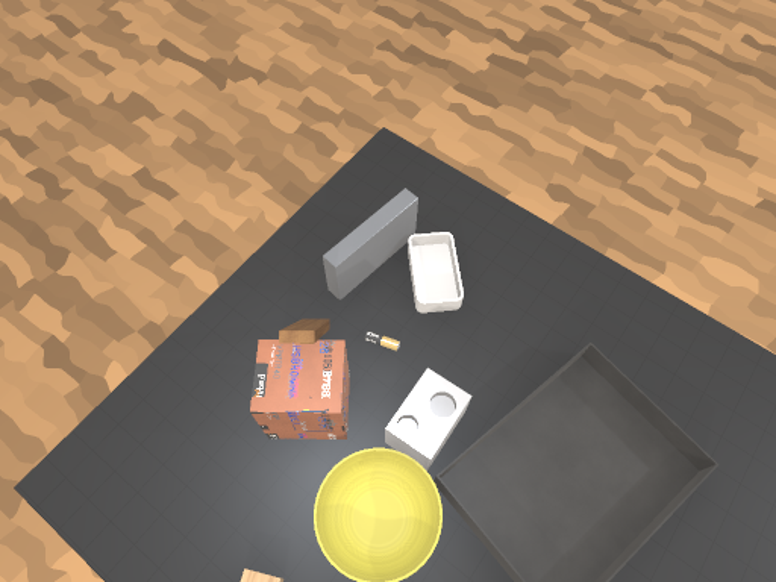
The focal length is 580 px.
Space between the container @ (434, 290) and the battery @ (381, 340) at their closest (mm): 59
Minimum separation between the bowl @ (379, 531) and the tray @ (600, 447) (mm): 6
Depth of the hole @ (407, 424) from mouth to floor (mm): 17
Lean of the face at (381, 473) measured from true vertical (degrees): 52
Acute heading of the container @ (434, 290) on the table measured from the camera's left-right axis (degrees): 84
